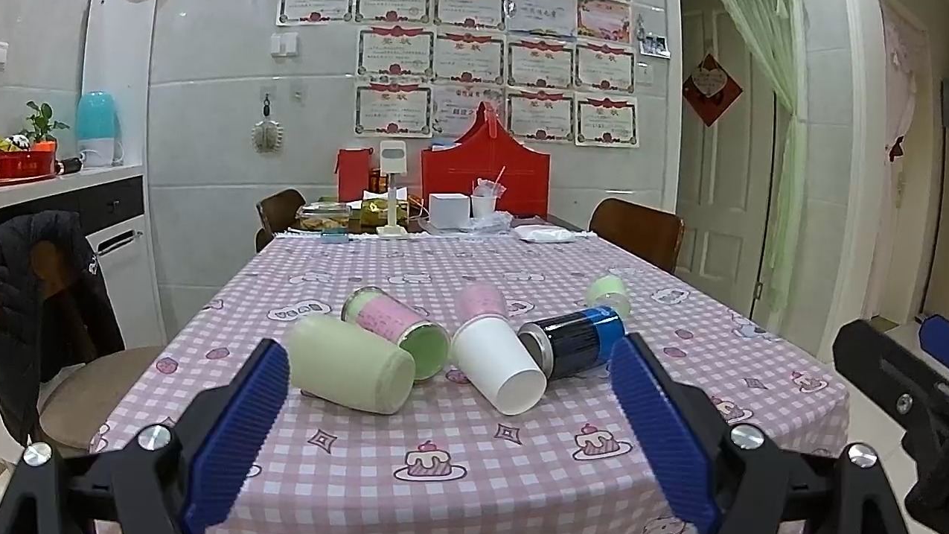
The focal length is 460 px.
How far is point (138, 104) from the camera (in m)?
1.42
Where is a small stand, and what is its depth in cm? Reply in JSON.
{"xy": [394, 190], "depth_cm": 112.0}
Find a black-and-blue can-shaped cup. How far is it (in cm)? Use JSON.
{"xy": [574, 342], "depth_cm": 44.1}
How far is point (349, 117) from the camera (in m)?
1.57
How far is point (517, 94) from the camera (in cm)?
163.7
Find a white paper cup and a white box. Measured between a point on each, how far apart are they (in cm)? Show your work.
White paper cup: pixel (496, 365), depth ≈ 39.5 cm
White box: pixel (449, 210), depth ≈ 125.6 cm
Gap across the image ≈ 16.0 cm
Depth gap = 125.6 - 39.5 = 86.1 cm
Distance = sqrt(gap across the image^2 + depth gap^2) = sqrt(16.0^2 + 86.1^2) = 87.6 cm
